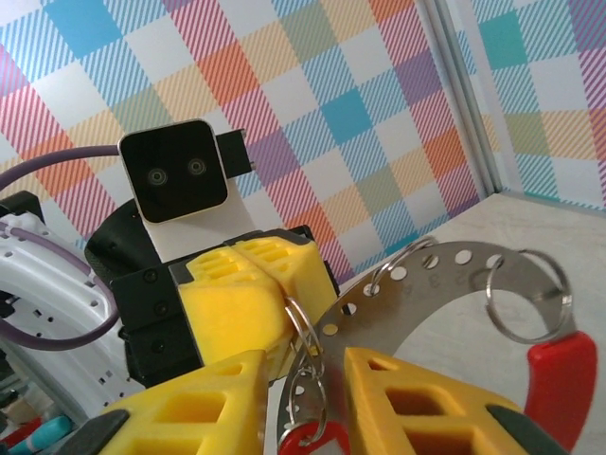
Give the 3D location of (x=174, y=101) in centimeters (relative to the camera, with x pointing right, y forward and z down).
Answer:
(-22.7, 67.9, -23.2)

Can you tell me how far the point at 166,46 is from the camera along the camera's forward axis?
0.654 m

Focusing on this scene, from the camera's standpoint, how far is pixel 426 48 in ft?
2.492

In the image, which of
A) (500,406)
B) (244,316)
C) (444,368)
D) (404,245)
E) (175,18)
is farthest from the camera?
(404,245)

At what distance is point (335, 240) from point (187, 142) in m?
0.667

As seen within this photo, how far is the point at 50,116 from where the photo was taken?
2.102 feet

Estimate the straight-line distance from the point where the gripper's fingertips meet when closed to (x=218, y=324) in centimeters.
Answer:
3.1

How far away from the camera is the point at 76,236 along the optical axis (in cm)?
70.3

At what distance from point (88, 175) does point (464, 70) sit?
30.18 inches

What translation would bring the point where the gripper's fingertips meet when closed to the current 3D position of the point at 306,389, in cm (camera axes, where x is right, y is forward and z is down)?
(0.1, 2.0, 1.4)

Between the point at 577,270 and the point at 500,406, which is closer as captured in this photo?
the point at 500,406

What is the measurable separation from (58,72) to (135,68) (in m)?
0.126

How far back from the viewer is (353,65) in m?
0.735

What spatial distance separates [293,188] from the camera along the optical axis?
0.769 m

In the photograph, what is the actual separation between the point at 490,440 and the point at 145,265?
21.3 centimetres

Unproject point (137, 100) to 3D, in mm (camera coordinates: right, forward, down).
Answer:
(-289, 665, -230)

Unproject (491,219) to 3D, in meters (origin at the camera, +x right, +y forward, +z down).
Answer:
(0.383, 0.734, -0.019)

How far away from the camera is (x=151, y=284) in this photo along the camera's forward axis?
163mm

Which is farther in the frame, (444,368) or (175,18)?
(175,18)

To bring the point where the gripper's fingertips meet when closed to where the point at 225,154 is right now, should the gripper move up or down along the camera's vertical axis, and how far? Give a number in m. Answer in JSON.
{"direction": "up", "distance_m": 0.071}

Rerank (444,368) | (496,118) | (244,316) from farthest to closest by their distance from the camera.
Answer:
(496,118)
(444,368)
(244,316)

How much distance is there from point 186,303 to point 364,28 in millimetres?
751

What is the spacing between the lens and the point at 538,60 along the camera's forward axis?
60.2cm

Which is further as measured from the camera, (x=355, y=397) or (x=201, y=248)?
(x=201, y=248)

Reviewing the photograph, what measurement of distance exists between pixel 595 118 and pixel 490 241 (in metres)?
0.244

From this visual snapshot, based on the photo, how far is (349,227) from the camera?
82.1 centimetres

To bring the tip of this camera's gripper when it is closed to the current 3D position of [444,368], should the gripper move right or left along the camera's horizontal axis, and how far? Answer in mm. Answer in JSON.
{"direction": "right", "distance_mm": 191}
